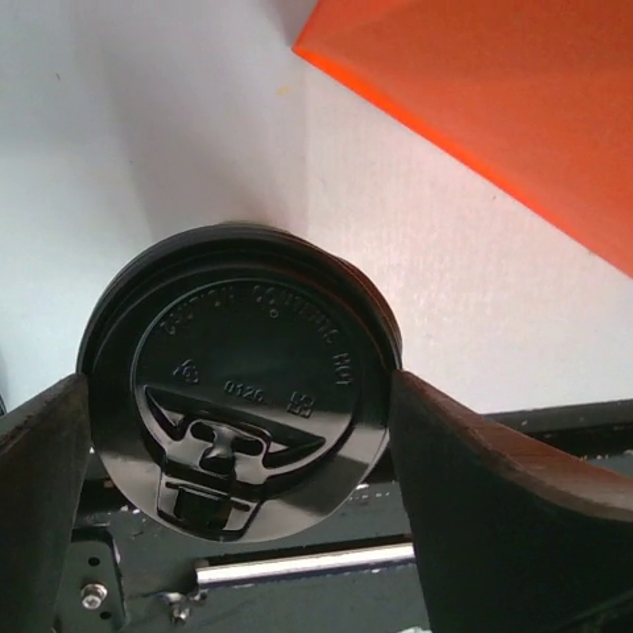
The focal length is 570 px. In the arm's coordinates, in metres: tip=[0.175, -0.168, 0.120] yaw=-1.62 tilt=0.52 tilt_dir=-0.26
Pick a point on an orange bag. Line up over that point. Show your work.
Orange bag: at (617, 106)
Where the gripper would land: (239, 386)
Error right in the image ≈ 0.069 m
Error up in the image ≈ 0.068 m
Image right, in the arm's axes = (cos(yaw), sin(yaw)) = (cos(-1.62), sin(-1.62)) = (-0.049, -0.999)
Image up, in the arm's axes = (-sin(yaw), cos(yaw)) = (0.999, -0.049)
Move = error right × image right + error up × image up = 0.069 × (-0.049, -0.999) + 0.068 × (0.999, -0.049) = (0.065, -0.072) m
Target = tip + move = (0.175, -0.168) + (0.065, -0.072) = (0.240, -0.240) m
Distance to move = √(0.065² + (-0.072)²) = 0.097 m
Lined up to begin with (within 0.02 m)? 0.097 ≥ 0.02, so no
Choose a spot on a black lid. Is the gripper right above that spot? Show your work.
Black lid: at (240, 352)
Where the gripper would land: (239, 386)
Error right in the image ≈ -0.001 m
Error up in the image ≈ 0.013 m
Image right, in the arm's axes = (cos(yaw), sin(yaw)) = (cos(-1.62), sin(-1.62)) = (-0.049, -0.999)
Image up, in the arm's axes = (-sin(yaw), cos(yaw)) = (0.999, -0.049)
Move = error right × image right + error up × image up = -0.001 × (-0.049, -0.999) + 0.013 × (0.999, -0.049) = (0.013, 0.000) m
Target = tip + move = (0.175, -0.168) + (0.013, 0.000) = (0.188, -0.168) m
Distance to move = √(0.013² + 0.000²) = 0.013 m
Lined up (within 0.02 m)? 0.013 < 0.02, so yes
